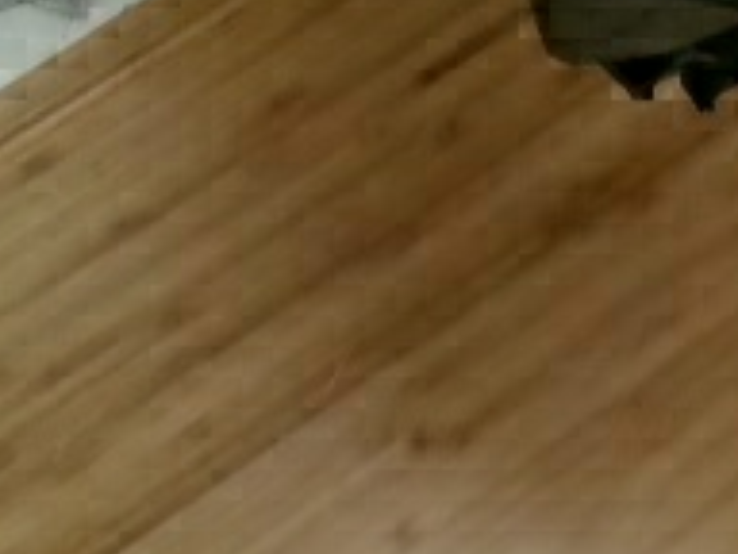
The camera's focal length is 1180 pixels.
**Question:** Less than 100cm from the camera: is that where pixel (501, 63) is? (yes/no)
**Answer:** yes

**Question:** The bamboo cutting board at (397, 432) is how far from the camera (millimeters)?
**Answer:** 386mm

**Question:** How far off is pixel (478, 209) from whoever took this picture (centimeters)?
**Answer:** 40.3cm

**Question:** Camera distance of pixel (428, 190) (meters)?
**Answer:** 0.407m

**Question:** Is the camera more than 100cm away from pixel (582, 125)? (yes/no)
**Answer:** no

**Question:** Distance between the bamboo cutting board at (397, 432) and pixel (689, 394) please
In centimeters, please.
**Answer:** 9.6cm

